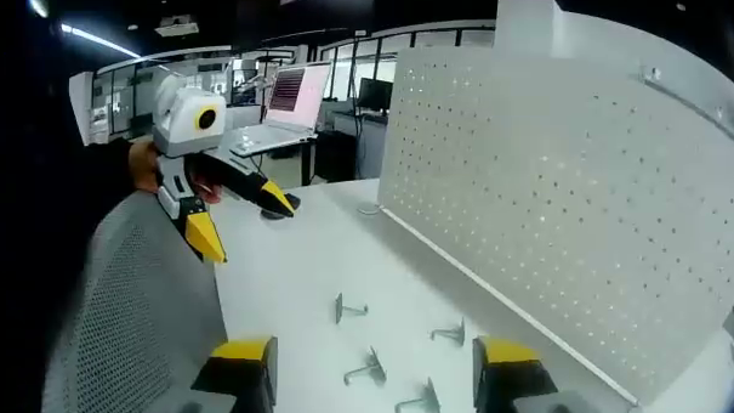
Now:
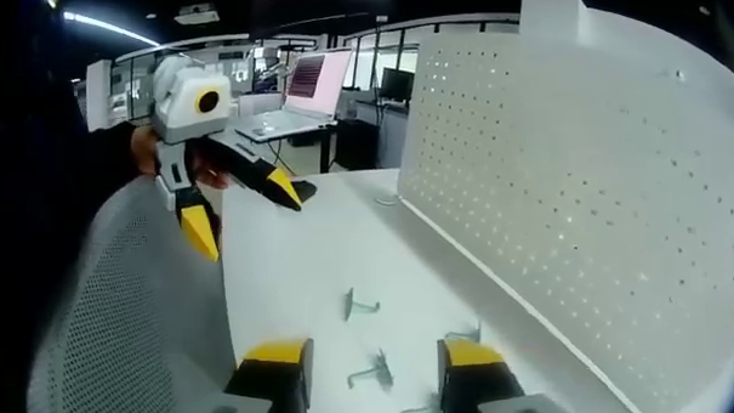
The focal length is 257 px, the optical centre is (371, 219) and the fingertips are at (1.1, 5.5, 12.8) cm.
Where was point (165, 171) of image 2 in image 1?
[168, 182]
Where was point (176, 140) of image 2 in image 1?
[176, 154]
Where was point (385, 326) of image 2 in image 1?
[374, 326]
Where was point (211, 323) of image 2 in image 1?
[209, 328]
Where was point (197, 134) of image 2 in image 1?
[195, 149]
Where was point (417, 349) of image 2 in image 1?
[407, 345]
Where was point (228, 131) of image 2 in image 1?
[222, 147]
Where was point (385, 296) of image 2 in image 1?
[372, 300]
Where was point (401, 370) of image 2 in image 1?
[392, 365]
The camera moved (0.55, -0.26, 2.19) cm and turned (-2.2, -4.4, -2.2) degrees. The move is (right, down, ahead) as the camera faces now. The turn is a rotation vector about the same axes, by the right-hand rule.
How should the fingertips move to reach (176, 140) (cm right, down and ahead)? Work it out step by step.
Match in image 1: (176, 154)
Lens distortion: noticeable, but triangulation still works here
Without the rotation = (176, 154) rotated by (2.2, 4.4, 2.2) degrees = (206, 140)
Shift in x = 206 - 176 = 30 px
Pixels from centre = 206 - 371 = -165 px
Depth = (focal length * move right - pixels from centre * move ahead) / shift = (257 * 0.55 - (-165) * 2.19) / 30 = (141.35 - (-361.35)) / 30 = 502.7 / 30 = 16.8 cm
Right of the camera ≈ -17.0 cm
Down from the camera ≈ -6.8 cm
From the fingertips = (right, down, depth) - fingertips = (-17.0, -6.8, 16.8) - (1.1, 5.5, 12.8) = (-18.1, -12.3, 4.0) cm
If I closed now, would that point be between the fingertips? no
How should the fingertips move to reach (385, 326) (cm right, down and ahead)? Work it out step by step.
Match in image 1: (374, 326)
Lens distortion: too large to triangulate
Depth by eye ≈ 28.5 cm
Right of the camera ≈ 1.6 cm
Down from the camera ≈ 12.6 cm
From the fingertips = (right, down, depth) - fingertips = (1.6, 12.6, 28.5) - (1.1, 5.5, 12.8) = (0.5, 7.1, 15.7) cm
If I closed now, would that point be between the fingertips? no
